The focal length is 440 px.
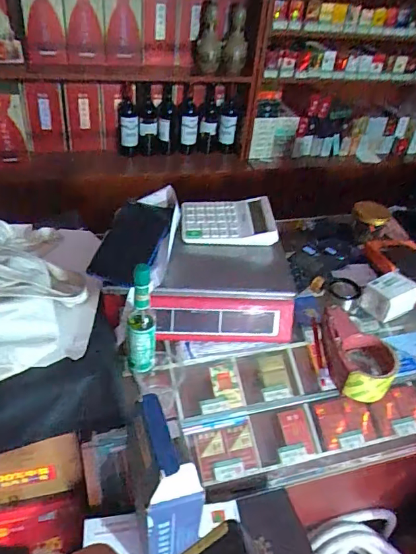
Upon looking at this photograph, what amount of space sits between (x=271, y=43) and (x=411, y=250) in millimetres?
1083

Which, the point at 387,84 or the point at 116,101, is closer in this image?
the point at 116,101

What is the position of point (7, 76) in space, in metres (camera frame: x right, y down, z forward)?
(-0.633, -0.635, 1.395)

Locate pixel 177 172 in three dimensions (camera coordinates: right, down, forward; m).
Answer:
(-0.131, -0.445, 1.879)

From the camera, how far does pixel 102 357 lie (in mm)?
594

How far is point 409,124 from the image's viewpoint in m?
1.99

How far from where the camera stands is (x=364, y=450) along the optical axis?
0.87m

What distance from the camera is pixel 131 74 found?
1.72m

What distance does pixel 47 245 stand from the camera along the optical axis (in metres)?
0.77

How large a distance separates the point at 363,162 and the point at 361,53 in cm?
50.7

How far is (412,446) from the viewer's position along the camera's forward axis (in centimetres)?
91.4

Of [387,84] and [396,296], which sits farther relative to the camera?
[387,84]

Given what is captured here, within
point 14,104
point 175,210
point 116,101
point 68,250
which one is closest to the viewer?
point 175,210

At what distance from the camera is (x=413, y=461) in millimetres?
1031

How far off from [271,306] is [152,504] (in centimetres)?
33.2

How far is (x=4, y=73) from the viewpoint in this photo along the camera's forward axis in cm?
139.6

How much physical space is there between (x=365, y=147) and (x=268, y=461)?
164.4cm

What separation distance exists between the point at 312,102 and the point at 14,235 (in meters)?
1.46

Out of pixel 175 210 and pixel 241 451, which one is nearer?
pixel 175 210

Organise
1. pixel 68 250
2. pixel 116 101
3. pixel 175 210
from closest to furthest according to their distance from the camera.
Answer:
pixel 175 210 < pixel 68 250 < pixel 116 101

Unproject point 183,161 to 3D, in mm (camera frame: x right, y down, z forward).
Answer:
(-101, -486, 1852)

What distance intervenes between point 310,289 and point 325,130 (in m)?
1.34

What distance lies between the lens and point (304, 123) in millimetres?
1880
